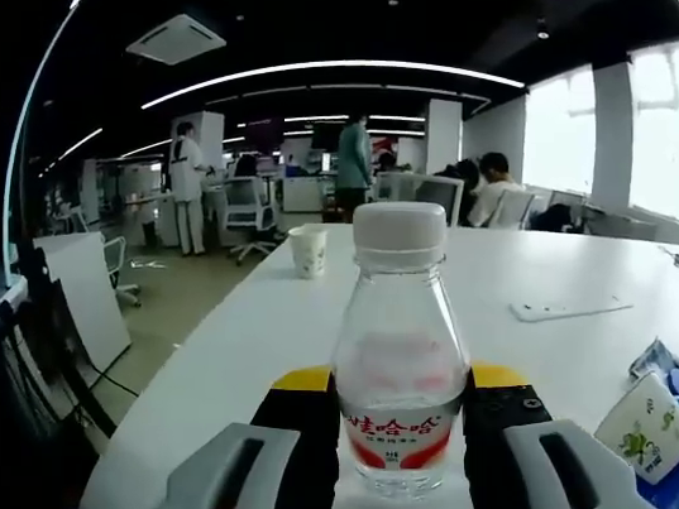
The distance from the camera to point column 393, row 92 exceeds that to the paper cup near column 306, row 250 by 15 feet.
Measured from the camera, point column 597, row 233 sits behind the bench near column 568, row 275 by 4 feet.
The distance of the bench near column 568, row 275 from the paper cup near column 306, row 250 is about 2 feet.
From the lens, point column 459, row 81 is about 13 feet away.
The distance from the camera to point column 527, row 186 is 11 feet.
